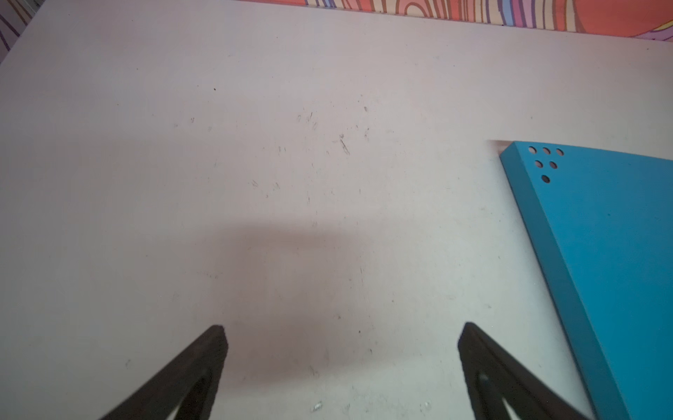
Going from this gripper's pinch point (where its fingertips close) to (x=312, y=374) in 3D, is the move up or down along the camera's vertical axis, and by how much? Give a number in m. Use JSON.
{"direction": "down", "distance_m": 0.046}

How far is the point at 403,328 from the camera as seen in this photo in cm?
16.1

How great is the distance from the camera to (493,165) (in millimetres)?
231

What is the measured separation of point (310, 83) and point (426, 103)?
4.97 inches

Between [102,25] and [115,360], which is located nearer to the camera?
[115,360]

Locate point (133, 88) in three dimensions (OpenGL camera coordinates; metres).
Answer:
(-0.191, 0.104, -0.219)

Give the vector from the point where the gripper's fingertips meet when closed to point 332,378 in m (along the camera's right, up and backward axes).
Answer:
(-0.003, -0.048, -0.050)

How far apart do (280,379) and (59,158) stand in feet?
0.755

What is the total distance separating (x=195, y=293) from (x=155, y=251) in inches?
1.63

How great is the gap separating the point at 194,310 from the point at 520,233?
0.260 meters

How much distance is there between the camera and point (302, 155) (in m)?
0.209

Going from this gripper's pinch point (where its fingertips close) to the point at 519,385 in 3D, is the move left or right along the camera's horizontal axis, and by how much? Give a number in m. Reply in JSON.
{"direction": "right", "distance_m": 0.051}

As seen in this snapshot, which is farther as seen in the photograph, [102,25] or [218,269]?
[102,25]

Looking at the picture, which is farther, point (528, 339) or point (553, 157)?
point (553, 157)

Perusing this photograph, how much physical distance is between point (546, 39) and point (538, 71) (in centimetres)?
8.6

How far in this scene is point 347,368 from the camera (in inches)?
5.80

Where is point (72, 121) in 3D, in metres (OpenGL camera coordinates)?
(-0.224, 0.068, -0.198)

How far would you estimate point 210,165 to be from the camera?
19.5 centimetres

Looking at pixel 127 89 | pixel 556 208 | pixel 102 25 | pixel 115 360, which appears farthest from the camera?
pixel 102 25

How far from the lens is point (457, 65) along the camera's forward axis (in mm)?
292

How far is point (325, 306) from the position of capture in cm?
16.1

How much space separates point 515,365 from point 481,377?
15 millimetres

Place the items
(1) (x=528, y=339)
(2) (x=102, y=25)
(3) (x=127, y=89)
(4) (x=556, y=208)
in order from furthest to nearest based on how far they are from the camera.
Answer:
(2) (x=102, y=25), (3) (x=127, y=89), (4) (x=556, y=208), (1) (x=528, y=339)

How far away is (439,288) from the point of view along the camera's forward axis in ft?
0.573

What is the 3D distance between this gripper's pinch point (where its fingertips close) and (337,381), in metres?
0.071

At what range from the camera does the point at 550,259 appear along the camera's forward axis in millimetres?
186

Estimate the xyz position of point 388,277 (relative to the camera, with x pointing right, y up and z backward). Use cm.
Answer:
(3.8, -4.9, -17.4)
